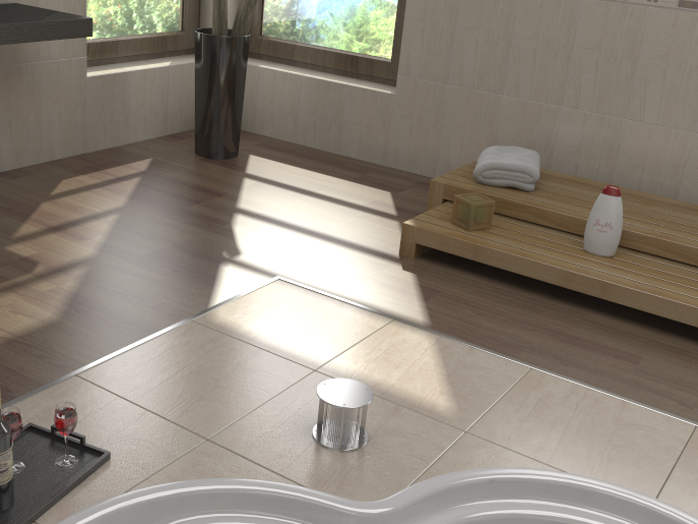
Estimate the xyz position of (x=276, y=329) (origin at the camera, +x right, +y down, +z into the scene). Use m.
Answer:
(-0.24, 0.22, 2.96)

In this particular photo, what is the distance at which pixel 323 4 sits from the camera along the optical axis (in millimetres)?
5120

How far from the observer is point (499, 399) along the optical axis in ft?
8.83

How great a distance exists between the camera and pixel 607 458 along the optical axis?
2453 mm

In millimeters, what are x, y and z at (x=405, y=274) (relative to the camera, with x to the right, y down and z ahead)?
(220, 47, 3524)

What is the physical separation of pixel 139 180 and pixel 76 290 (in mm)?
1318

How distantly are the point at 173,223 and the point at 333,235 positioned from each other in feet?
2.25

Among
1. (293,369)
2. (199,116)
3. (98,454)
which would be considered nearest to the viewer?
(98,454)

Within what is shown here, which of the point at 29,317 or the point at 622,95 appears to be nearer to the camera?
the point at 29,317

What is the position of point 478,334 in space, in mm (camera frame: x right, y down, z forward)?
(435, 244, 3087)

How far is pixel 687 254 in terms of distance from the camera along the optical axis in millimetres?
3510

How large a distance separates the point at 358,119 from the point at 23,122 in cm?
178

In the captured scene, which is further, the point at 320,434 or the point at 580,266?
the point at 580,266

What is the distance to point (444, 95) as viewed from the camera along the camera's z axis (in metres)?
4.67

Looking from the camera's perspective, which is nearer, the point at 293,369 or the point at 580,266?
the point at 293,369

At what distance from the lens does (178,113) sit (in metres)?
5.17

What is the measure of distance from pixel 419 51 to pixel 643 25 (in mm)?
1124

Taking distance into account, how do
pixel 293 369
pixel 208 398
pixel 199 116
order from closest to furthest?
pixel 208 398
pixel 293 369
pixel 199 116

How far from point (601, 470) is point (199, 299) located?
1.44 meters

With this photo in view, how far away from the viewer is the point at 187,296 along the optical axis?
3.12 meters

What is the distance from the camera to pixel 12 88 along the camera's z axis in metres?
4.13

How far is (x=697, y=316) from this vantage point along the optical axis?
3150mm

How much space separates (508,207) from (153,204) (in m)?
1.55
